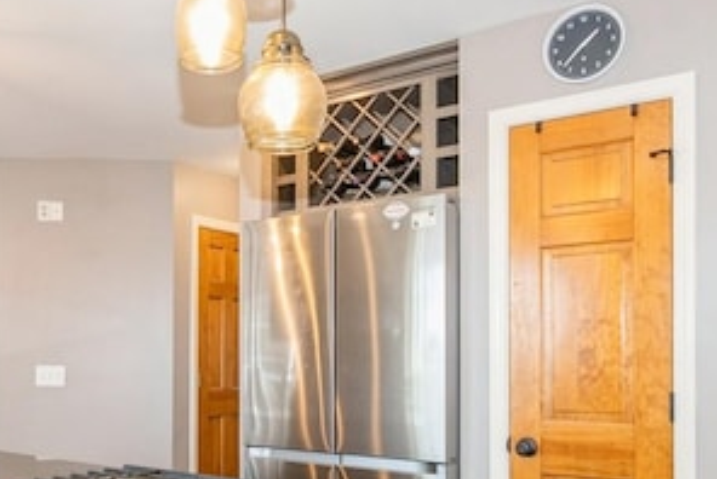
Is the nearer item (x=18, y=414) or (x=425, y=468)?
(x=425, y=468)

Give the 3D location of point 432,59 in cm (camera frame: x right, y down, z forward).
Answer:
(27, -70, 330)

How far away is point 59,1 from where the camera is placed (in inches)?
106

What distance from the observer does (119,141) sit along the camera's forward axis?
4443 mm

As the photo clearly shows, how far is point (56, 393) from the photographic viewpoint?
15.0ft

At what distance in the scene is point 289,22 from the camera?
9.82 ft

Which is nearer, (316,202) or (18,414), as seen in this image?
(316,202)

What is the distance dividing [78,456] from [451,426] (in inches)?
105

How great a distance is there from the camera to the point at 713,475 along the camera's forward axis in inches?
100

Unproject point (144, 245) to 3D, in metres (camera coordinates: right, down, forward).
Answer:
(-1.34, 0.04, 4.80)

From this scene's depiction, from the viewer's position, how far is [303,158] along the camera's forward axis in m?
3.54

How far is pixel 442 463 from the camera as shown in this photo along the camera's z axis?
9.50 ft

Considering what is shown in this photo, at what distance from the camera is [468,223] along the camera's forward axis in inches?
120

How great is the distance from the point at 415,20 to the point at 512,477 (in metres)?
1.69

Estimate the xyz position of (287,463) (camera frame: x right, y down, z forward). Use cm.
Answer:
(-30, 94, 321)

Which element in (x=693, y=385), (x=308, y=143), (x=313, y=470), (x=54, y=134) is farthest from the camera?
(x=54, y=134)

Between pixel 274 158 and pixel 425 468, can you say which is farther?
pixel 274 158

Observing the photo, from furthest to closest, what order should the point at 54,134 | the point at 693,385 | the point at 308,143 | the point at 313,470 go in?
1. the point at 54,134
2. the point at 313,470
3. the point at 693,385
4. the point at 308,143

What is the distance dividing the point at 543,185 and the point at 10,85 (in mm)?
2344

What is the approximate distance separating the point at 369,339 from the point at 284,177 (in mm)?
917

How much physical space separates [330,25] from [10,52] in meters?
1.30

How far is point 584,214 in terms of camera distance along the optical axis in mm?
2832

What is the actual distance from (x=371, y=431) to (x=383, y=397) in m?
0.14
